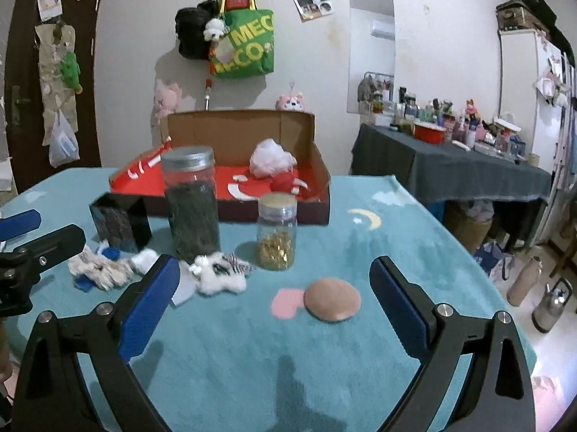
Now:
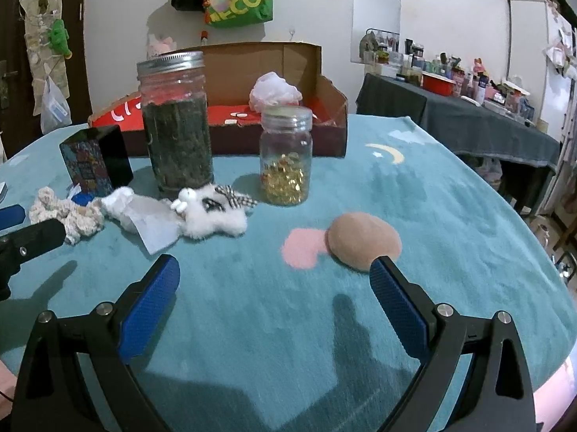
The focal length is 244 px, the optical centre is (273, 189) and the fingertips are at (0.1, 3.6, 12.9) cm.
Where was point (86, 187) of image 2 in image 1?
[112, 242]
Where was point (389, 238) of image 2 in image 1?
[351, 299]
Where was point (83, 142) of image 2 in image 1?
[112, 208]
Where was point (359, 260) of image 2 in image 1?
[326, 314]
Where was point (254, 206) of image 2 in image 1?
[251, 271]
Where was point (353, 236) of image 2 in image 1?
[323, 297]
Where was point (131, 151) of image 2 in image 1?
[148, 210]
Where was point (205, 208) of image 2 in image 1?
[214, 271]
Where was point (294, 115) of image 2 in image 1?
[283, 205]
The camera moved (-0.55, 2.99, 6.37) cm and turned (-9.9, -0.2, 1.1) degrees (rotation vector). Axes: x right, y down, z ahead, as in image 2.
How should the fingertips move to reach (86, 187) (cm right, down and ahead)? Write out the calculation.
Same point in image 1: (112, 242)
Lens distortion: too large to triangulate
Depth ≈ 20.9 cm
Right of the camera ≈ -20.4 cm
Down from the camera ≈ -0.2 cm
From the fingertips = (right, down, depth) − fingertips = (-20.4, -0.2, 20.9) − (0.1, 3.6, 12.9) = (-20.5, -3.8, 8.0) cm
Between the fingers? no
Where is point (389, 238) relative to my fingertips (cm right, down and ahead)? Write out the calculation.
Same point in image 1: (351, 299)
Lens distortion: large, but it mostly cancels out here
Without the rotation = (351, 299) rotated by (9.9, 0.2, -1.1) degrees = (349, 250)
Shift in x = 349 − 389 = -40 px
Pixels from centre = 349 − 273 = 76 px
Depth = (focal length × move right − pixels from centre × move ahead) / shift = (244 × (-0.55) − 76 × 6.37) / (-40) = (-134.2 − 484.12) / (-40) = -618.32 / (-40) = 15.5 cm
Right of the camera ≈ 8.2 cm
Down from the camera ≈ 3.4 cm
From the fingertips = (right, down, depth) − fingertips = (8.2, 3.4, 15.5) − (0.1, 3.6, 12.9) = (8.1, -0.2, 2.6) cm
Between the fingers? no
